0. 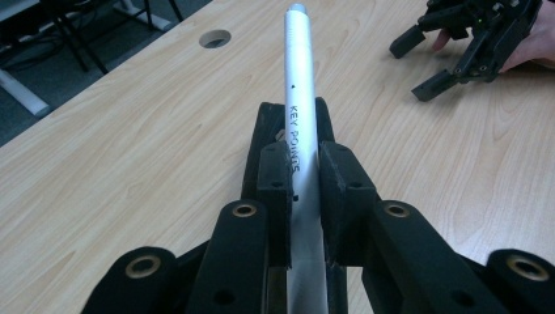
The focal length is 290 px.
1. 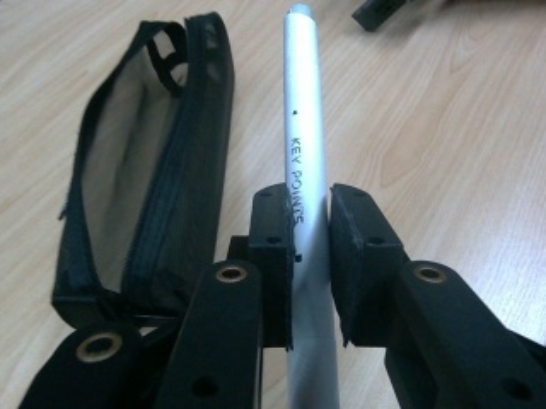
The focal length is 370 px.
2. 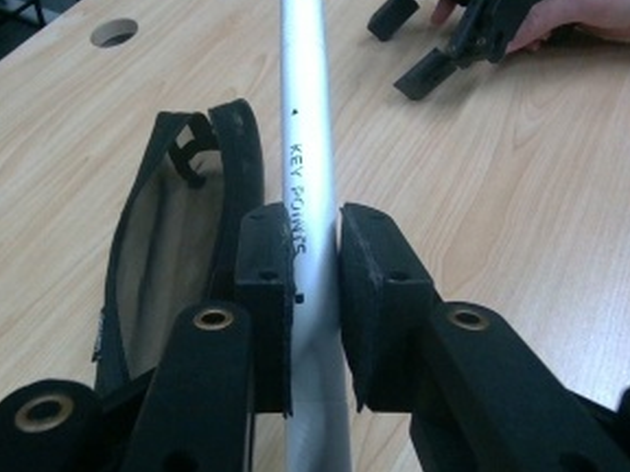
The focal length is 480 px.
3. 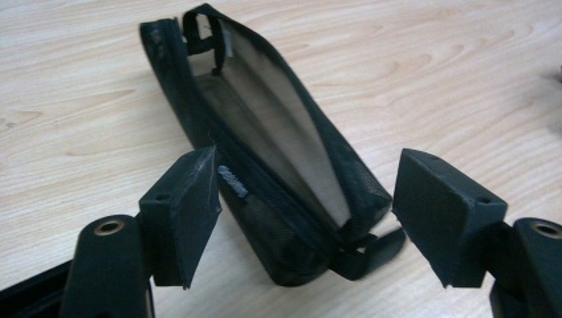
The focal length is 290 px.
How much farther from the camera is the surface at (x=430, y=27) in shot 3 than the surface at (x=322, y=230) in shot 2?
23.7 centimetres

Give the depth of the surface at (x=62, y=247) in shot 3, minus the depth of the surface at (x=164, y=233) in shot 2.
-13.1 centimetres

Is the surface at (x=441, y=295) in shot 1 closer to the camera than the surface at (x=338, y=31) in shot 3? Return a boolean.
True

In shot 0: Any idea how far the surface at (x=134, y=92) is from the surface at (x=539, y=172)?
46.4 centimetres

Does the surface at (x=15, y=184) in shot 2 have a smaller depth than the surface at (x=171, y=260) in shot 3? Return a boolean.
False

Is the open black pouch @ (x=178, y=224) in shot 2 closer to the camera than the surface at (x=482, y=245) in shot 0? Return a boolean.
False

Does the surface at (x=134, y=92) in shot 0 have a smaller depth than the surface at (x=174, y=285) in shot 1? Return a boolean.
False

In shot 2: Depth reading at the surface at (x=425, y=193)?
32.3 centimetres

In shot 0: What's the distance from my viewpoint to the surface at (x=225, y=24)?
45.5 centimetres

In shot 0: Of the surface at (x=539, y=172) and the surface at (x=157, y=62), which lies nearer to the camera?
The surface at (x=539, y=172)

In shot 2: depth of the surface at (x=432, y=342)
7.4 centimetres

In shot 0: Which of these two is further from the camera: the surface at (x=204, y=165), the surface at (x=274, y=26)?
The surface at (x=274, y=26)

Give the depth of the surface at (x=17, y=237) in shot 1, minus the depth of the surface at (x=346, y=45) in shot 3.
-5.5 centimetres

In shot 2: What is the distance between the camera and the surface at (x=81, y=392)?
5.9 centimetres

